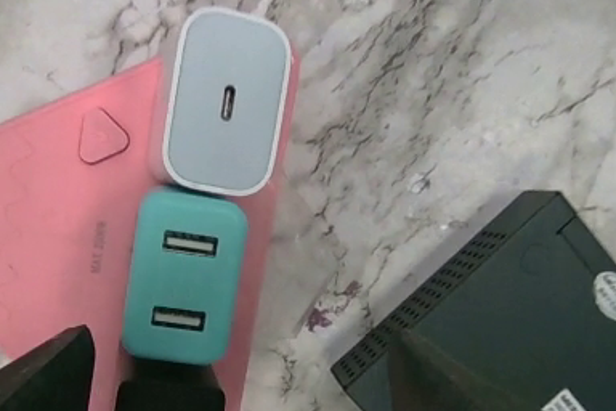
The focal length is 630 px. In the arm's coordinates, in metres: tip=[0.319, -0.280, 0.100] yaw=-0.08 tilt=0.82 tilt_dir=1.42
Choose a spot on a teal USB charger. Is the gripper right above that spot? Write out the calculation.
Teal USB charger: pixel (190, 236)
Where the gripper would land: (239, 342)
Offset right in the picture ~ -0.011 m
Offset up in the picture ~ 0.025 m
Picture right, in the arm's axes = (cos(yaw), sin(yaw)) = (cos(-0.08), sin(-0.08)) = (0.997, -0.080)
Picture up, in the arm's axes = (-sin(yaw), cos(yaw)) = (0.080, 0.997)
Move = offset right * picture right + offset up * picture up = -0.011 * (0.997, -0.080) + 0.025 * (0.080, 0.997) = (-0.009, 0.026) m
New position = tip + move = (0.319, -0.280) + (-0.009, 0.026) = (0.310, -0.254) m
Length of the move = sqrt((-0.009)**2 + 0.026**2) = 0.028 m
Lined up (within 0.02 m)? 0.028 >= 0.02, so no
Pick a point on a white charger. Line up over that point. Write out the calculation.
White charger: pixel (225, 84)
Where the gripper would land: (239, 342)
Offset right in the picture ~ -0.003 m
Offset up in the picture ~ 0.061 m
Picture right, in the arm's axes = (cos(yaw), sin(yaw)) = (cos(-0.08), sin(-0.08)) = (0.997, -0.080)
Picture up, in the arm's axes = (-sin(yaw), cos(yaw)) = (0.080, 0.997)
Move = offset right * picture right + offset up * picture up = -0.003 * (0.997, -0.080) + 0.061 * (0.080, 0.997) = (0.002, 0.061) m
New position = tip + move = (0.319, -0.280) + (0.002, 0.061) = (0.321, -0.219) m
Length of the move = sqrt(0.002**2 + 0.061**2) = 0.061 m
Lined up before the move (within 0.02 m)? 0.061 >= 0.02, so no
